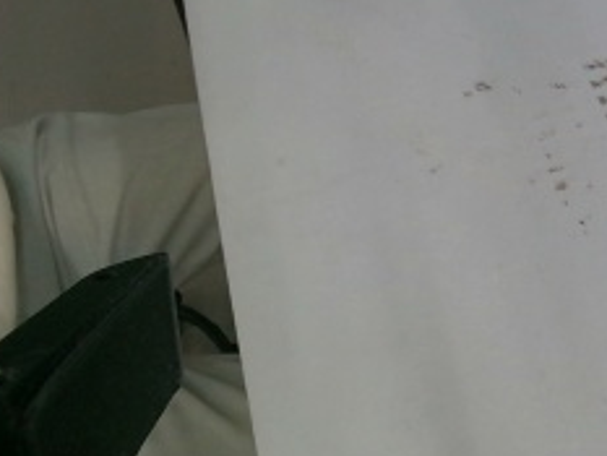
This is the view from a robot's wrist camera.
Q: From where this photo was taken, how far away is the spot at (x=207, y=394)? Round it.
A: 16 in
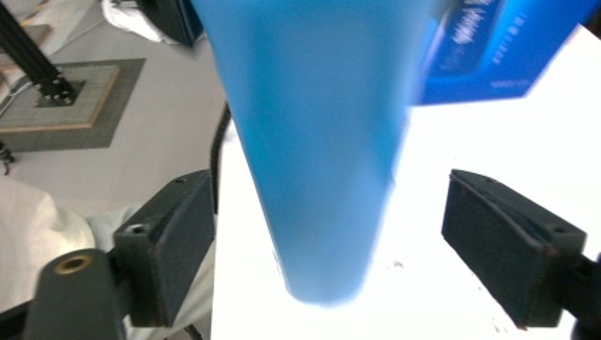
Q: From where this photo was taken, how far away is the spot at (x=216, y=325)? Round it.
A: 10 in
